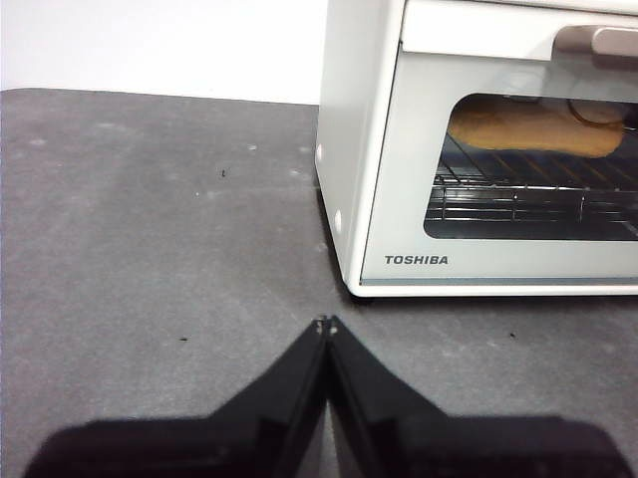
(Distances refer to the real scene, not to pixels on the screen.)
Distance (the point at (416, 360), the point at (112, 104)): 22 inches.
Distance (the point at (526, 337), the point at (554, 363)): 1 inch.
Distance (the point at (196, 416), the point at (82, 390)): 3 inches.
